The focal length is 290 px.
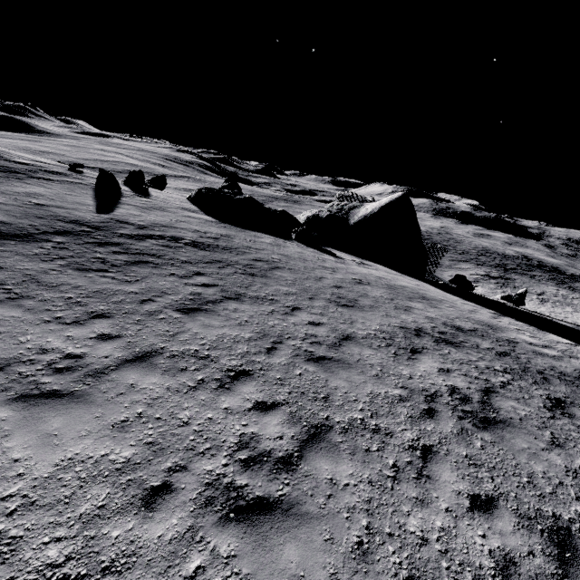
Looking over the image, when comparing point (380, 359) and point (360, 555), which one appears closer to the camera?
point (360, 555)

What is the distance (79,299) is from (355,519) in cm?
839

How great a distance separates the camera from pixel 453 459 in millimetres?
5664

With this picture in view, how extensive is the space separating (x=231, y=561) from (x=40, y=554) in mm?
2132

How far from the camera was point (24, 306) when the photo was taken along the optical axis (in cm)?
727

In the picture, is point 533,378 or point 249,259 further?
point 249,259

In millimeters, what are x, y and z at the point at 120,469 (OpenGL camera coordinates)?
(-2483, -2629, -4238)

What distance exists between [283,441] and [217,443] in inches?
45.4

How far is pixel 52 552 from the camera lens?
10.8 feet

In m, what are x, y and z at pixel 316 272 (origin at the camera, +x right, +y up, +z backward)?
(1.35, 0.89, -14.66)

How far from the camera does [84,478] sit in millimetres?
4043

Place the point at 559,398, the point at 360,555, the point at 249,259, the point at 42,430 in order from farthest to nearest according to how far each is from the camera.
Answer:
the point at 249,259 → the point at 559,398 → the point at 42,430 → the point at 360,555

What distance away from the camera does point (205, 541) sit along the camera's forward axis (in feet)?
12.0

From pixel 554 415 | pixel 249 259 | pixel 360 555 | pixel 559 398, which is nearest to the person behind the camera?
pixel 360 555

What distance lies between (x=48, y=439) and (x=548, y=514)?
8.32m

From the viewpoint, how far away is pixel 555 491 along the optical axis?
5469 millimetres

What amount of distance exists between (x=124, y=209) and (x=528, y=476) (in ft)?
66.1

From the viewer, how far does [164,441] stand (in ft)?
15.7

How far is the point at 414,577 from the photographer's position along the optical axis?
12.4ft

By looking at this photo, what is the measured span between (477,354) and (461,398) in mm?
3393

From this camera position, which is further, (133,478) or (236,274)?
(236,274)

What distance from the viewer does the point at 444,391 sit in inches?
301

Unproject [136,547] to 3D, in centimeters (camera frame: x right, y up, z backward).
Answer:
(-184, -309, -347)
